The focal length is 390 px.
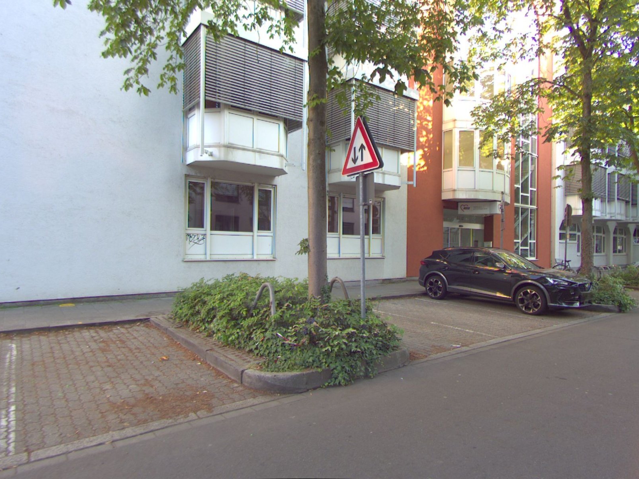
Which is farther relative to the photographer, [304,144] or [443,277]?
[443,277]

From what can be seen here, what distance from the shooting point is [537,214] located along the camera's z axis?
23074 mm

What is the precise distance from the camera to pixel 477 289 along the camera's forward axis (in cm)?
1063

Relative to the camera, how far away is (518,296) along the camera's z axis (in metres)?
9.89

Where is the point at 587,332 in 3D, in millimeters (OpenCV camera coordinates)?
(4861, 1624, 7281)

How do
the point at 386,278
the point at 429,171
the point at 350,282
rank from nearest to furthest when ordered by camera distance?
the point at 350,282
the point at 386,278
the point at 429,171

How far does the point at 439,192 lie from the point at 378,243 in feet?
14.6

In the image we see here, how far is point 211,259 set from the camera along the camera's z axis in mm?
10449

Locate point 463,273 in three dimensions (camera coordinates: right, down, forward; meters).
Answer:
(3.95, 0.89, 10.95)

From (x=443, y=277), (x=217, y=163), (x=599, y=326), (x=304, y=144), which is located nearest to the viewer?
(x=304, y=144)

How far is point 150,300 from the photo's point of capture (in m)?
8.88

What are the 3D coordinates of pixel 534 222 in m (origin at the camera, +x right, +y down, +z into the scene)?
(12.27, -0.96, 22.87)

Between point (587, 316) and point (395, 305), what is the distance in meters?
4.26

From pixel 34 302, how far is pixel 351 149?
7.32 meters

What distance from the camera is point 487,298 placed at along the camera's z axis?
11552 mm

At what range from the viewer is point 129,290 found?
9162 millimetres

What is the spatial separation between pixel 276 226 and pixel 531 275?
6809mm

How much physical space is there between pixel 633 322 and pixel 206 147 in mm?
9975

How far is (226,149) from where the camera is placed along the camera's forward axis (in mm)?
9436

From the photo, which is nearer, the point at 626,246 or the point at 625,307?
the point at 625,307

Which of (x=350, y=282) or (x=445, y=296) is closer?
(x=445, y=296)

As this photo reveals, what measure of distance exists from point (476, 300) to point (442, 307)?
1795 mm

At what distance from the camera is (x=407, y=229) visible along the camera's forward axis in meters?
15.9
